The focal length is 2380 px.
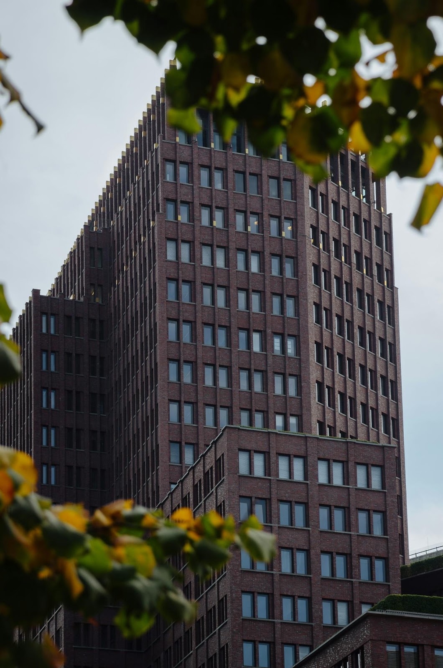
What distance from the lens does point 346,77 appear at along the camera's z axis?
1265cm

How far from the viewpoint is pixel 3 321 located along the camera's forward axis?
544 inches

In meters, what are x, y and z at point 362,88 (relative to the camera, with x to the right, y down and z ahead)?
(0.75, -1.31, 12.68)

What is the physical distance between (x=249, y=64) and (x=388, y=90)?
742 millimetres

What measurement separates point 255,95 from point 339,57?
56cm

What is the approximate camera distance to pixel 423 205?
1259 centimetres

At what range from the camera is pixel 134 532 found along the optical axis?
13988 millimetres

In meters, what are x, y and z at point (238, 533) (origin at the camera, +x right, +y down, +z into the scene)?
(0.10, 1.20, 14.32)

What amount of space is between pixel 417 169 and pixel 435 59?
0.63m

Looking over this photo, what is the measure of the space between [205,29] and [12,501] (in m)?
2.70

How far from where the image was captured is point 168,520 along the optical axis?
14.6m

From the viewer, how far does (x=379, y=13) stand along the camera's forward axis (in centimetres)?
1195

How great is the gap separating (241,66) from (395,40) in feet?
3.19

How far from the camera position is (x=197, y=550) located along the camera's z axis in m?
14.1

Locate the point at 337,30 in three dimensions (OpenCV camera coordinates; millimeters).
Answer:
(591, -1546, 12114)

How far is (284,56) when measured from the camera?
1239 centimetres

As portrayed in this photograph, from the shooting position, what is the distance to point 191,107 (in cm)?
1298

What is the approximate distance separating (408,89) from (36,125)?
2343mm
